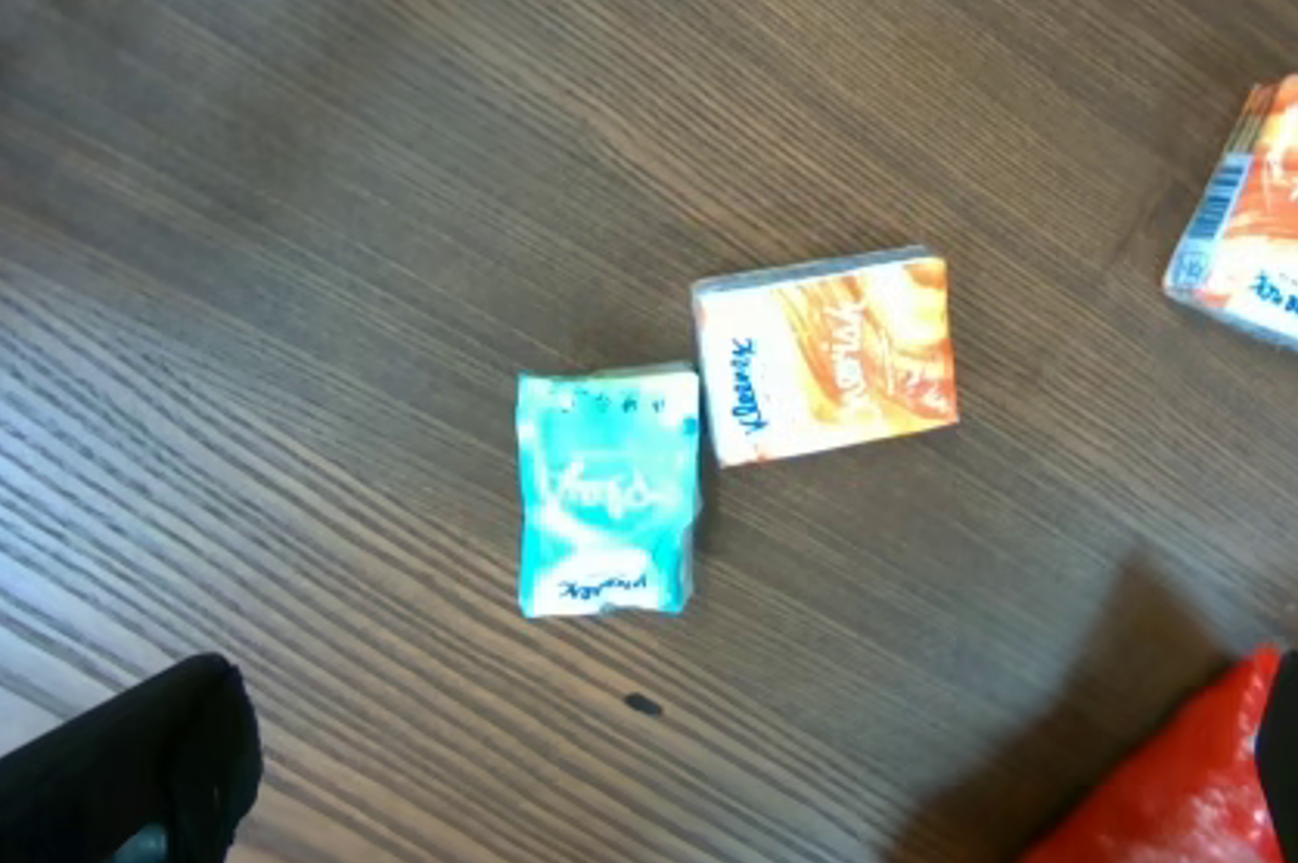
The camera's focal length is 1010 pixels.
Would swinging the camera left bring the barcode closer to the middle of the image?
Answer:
no
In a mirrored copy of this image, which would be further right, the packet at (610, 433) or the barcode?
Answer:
the packet
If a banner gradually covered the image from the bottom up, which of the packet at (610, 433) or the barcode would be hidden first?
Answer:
the packet
